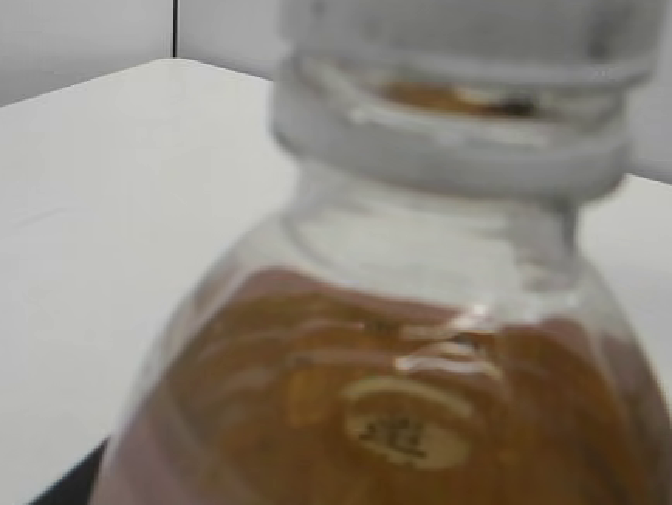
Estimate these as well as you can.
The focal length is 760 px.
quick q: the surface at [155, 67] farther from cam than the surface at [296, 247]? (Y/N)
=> Y
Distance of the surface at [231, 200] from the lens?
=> 47.9 cm
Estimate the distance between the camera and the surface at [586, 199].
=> 54.5 cm
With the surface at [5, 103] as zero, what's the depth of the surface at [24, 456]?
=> -35.2 cm
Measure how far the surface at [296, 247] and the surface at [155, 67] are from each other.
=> 34.2 cm
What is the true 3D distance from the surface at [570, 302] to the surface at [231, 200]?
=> 21.3 cm
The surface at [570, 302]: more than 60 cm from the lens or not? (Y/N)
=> N
